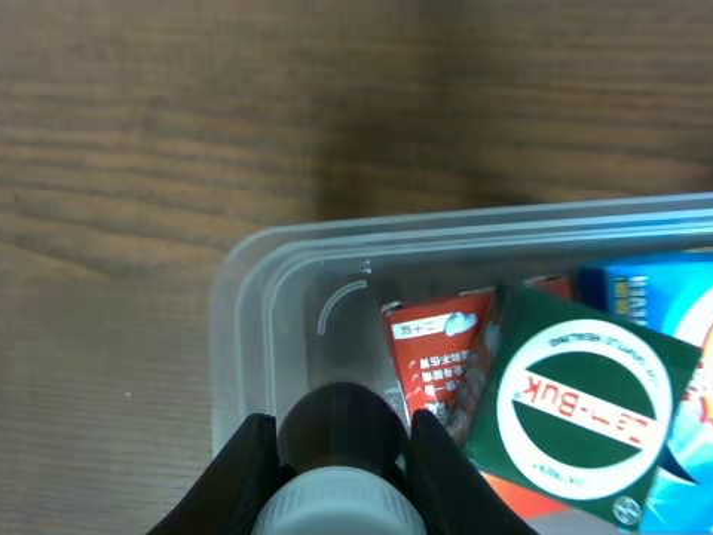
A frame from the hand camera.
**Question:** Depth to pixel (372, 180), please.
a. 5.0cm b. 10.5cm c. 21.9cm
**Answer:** c. 21.9cm

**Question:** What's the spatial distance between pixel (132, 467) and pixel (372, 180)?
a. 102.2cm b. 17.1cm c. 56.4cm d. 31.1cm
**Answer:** b. 17.1cm

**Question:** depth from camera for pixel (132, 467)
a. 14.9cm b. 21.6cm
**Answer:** b. 21.6cm

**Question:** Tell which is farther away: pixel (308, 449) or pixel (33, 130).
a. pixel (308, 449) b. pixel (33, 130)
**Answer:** b. pixel (33, 130)

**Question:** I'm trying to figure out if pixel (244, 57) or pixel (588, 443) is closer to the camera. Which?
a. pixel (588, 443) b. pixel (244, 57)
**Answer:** a. pixel (588, 443)

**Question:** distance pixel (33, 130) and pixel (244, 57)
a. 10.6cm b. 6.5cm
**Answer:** a. 10.6cm

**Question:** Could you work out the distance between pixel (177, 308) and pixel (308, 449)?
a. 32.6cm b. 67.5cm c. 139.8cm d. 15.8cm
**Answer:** d. 15.8cm

